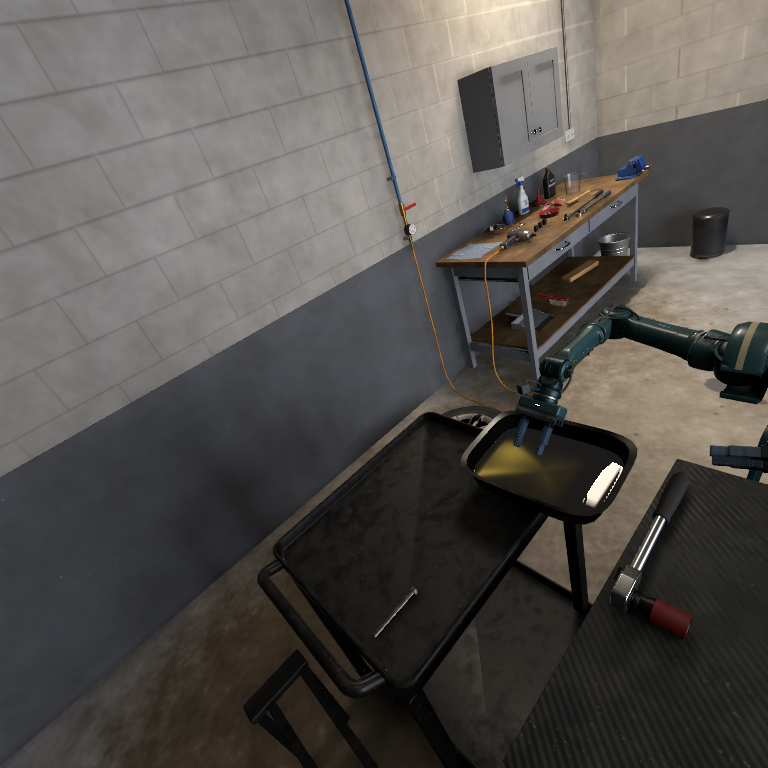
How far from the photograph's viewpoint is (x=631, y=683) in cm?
53.5

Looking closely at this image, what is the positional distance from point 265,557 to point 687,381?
2665mm

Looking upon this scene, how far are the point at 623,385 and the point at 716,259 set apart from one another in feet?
6.549

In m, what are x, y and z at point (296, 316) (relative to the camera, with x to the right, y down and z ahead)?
(-0.480, -0.370, 2.256)

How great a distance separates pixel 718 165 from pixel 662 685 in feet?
14.531

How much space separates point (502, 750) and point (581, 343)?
4.034 ft

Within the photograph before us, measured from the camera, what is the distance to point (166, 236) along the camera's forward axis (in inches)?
69.80

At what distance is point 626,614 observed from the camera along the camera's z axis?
60.1 cm

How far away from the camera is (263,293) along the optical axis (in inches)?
83.03

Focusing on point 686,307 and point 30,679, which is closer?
point 30,679

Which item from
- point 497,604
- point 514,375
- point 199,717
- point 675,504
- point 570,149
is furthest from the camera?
point 570,149

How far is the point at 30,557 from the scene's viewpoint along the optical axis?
5.548 ft

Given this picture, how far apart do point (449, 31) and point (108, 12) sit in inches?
76.05

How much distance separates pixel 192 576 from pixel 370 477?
4.708 feet

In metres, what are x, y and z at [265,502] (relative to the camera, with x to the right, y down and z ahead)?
(-0.684, 0.684, 2.374)

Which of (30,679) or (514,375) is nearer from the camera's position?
(30,679)

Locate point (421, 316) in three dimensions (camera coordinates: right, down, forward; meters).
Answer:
(0.264, -0.475, 2.894)

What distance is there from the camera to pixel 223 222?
1912 millimetres

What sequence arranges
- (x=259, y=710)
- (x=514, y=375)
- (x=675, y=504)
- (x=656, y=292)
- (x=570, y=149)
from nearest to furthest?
(x=675, y=504) < (x=259, y=710) < (x=514, y=375) < (x=656, y=292) < (x=570, y=149)

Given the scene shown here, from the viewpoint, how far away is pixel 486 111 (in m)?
2.631

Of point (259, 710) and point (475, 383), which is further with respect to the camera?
point (475, 383)

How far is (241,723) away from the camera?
64.18 inches

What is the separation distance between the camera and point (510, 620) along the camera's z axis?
1.532 meters
